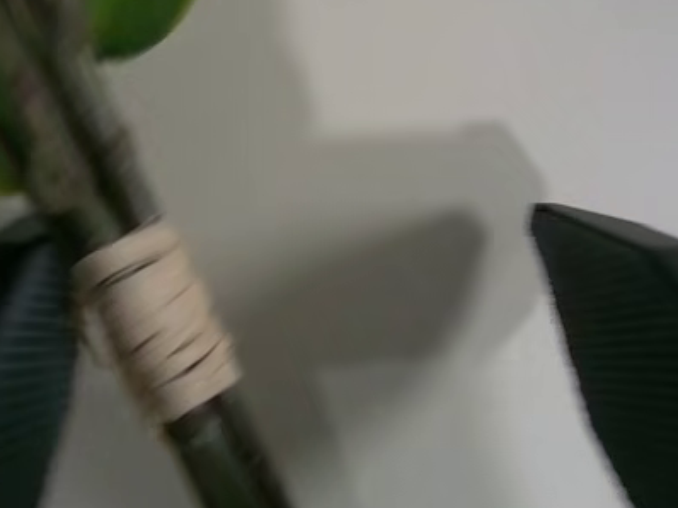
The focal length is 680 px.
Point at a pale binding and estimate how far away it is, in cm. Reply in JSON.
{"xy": [157, 321], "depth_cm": 8.3}
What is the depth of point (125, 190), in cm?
8.2
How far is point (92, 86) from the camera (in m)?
0.084
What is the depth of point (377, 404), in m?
0.108
